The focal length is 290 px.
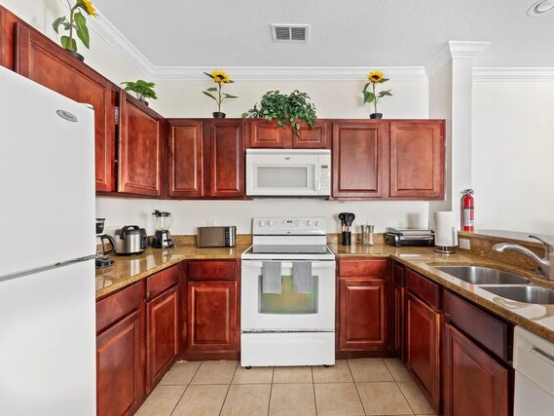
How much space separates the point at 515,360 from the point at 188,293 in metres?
2.08

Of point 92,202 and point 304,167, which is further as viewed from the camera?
point 304,167

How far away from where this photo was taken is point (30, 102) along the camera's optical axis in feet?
2.87

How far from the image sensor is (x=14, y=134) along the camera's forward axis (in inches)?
32.6

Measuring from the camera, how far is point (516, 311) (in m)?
1.05

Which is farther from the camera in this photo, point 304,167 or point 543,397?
point 304,167

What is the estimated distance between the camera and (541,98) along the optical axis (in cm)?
290

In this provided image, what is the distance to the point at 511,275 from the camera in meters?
1.69

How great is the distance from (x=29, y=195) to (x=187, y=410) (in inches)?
66.0

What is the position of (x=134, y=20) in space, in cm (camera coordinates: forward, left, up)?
(226, 106, 141)

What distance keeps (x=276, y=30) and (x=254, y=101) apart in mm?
812

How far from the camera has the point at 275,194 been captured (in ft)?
8.64

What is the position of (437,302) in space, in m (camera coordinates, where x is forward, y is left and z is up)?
(1.65, -0.93, -0.54)

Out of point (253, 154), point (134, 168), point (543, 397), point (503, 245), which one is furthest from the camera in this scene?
point (253, 154)

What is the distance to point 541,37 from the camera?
7.70 feet

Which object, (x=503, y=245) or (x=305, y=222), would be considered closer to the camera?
(x=503, y=245)

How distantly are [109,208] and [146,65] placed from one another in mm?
1467

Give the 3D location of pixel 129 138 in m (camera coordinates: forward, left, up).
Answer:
(2.08, 1.01, 0.48)

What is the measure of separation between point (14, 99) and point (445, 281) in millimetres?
1888

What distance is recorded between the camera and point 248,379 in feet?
7.18

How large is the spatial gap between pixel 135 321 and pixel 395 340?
1.91 metres

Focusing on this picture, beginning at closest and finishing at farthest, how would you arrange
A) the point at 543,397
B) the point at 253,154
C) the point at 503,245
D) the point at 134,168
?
the point at 543,397 → the point at 503,245 → the point at 134,168 → the point at 253,154

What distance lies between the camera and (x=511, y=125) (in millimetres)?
2899
